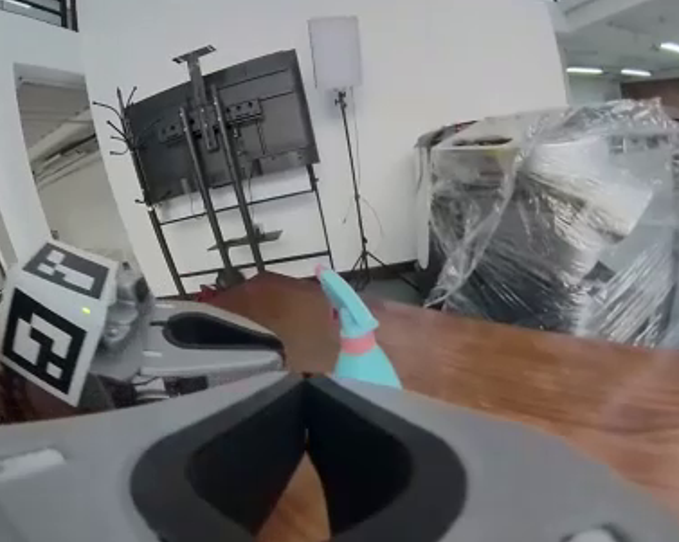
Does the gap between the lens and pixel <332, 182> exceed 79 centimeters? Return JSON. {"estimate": true}
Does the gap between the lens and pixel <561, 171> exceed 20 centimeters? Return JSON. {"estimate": true}
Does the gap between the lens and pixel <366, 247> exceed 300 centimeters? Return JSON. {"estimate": false}
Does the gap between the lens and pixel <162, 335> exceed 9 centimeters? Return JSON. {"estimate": true}
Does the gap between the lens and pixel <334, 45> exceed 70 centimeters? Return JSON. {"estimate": true}
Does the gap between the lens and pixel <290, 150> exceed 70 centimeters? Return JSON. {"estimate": true}
